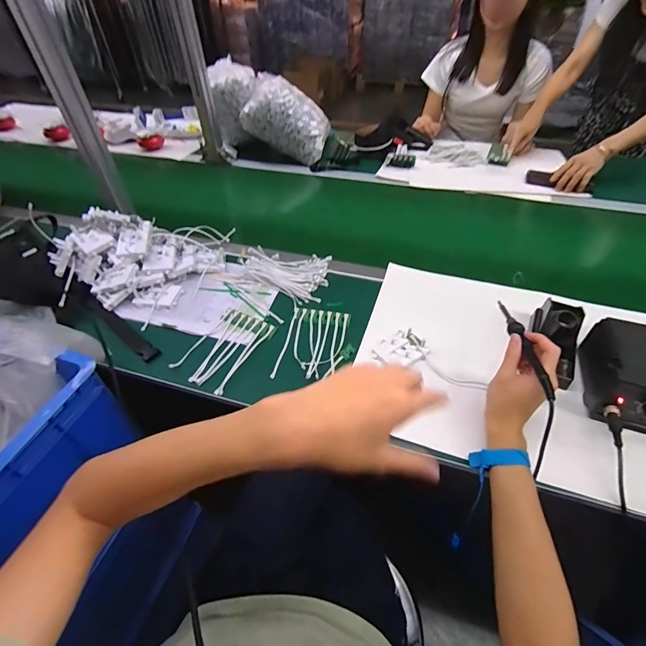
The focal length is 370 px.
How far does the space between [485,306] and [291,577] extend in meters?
0.56

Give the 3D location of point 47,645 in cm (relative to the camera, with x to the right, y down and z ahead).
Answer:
(-19.8, 23.1, 26.3)

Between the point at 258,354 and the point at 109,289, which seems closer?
the point at 258,354

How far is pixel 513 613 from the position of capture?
38.5cm

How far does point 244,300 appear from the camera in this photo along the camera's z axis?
0.73 meters

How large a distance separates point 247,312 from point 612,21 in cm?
127.8

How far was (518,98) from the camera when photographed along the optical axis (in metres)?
1.28

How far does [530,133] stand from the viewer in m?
1.08

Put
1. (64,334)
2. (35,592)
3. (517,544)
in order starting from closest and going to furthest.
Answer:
1. (35,592)
2. (517,544)
3. (64,334)

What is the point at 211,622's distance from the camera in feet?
1.47

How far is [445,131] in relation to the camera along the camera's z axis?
143.0 cm

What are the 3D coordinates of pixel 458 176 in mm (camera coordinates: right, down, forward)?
(392, -422, 1061)

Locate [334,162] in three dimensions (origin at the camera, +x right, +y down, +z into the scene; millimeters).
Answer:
(35, -501, 1145)

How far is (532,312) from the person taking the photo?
0.67 meters

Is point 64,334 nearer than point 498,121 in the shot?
Yes

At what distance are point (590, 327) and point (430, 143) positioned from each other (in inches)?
33.38

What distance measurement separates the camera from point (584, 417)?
55.5cm

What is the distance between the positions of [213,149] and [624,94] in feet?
4.43

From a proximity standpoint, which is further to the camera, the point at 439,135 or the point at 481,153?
the point at 439,135

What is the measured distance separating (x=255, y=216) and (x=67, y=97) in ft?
2.44

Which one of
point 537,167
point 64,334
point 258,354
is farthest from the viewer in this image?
point 537,167

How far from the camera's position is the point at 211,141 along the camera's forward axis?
1.13 metres

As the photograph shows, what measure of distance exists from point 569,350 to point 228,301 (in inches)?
23.95
